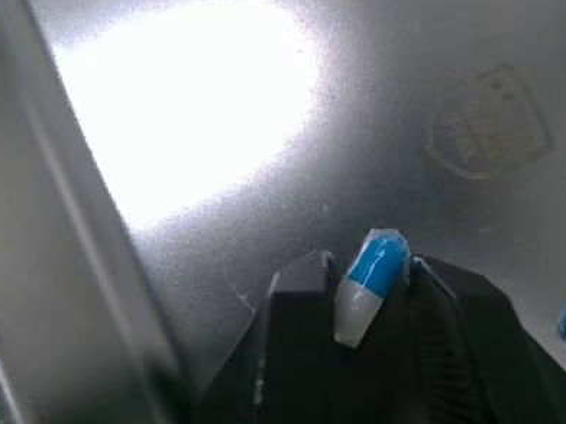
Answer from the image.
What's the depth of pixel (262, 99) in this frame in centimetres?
The distance between the lens and pixel (262, 99) is 11.4 centimetres.
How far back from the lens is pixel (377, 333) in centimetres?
From the viewpoint of this photo, pixel (377, 333) is 10.2 centimetres away.
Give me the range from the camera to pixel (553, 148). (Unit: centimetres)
Relative to the camera, pixel (553, 148) sits at a depth of 11.4 centimetres.
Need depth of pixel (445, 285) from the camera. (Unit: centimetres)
The distance from the camera to pixel (445, 285) is 8.1 centimetres.
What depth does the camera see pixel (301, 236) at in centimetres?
Seen from the camera, pixel (301, 236) lies at a depth of 10.9 centimetres.
